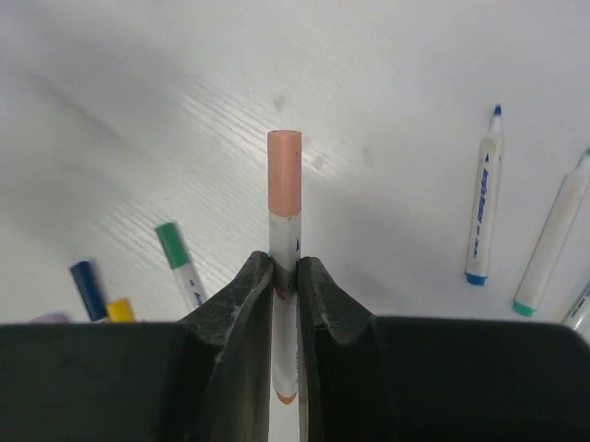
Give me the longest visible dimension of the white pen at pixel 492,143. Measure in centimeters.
11.2 centimeters
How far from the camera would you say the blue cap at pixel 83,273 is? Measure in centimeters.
24.5 centimeters
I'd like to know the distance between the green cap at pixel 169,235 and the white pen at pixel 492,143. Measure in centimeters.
21.4 centimeters
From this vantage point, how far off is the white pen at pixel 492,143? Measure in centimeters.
22.2 centimeters
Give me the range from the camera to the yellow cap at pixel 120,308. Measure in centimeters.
24.7 centimeters
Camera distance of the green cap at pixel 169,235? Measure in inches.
9.4 inches
